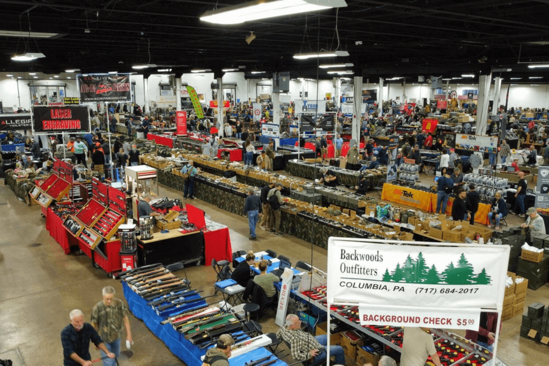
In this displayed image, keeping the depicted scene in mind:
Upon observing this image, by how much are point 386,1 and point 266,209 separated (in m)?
5.89

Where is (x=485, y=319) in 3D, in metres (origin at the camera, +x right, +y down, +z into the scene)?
(3.08, 1.99, 6.47)

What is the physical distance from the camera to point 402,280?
384 cm

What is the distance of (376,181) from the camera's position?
639 inches

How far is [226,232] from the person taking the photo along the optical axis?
978cm

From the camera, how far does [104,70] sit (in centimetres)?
2891

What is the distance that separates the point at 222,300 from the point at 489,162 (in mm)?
14945

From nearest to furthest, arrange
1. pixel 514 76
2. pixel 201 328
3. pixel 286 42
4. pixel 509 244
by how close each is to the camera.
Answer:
1. pixel 201 328
2. pixel 509 244
3. pixel 286 42
4. pixel 514 76

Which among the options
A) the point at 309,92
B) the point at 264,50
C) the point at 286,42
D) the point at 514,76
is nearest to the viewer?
the point at 286,42

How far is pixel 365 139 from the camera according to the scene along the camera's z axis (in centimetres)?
2642

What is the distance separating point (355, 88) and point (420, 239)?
1302 cm

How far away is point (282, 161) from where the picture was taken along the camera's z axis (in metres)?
19.7

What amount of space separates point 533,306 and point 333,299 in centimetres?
483

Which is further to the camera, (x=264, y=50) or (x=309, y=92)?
(x=309, y=92)

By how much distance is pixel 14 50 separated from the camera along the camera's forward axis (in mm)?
18938

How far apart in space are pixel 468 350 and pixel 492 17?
7.48m

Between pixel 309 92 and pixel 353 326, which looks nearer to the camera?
pixel 353 326

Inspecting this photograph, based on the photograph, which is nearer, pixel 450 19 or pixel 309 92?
pixel 450 19

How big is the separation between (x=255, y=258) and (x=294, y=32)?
7726mm

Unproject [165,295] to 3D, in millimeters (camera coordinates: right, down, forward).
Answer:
(-1702, 1765, 6941)

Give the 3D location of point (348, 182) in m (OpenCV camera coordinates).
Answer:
(2.74, -0.02, 16.45)

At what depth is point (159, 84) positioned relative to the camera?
46.0m

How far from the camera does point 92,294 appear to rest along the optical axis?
27.6 feet
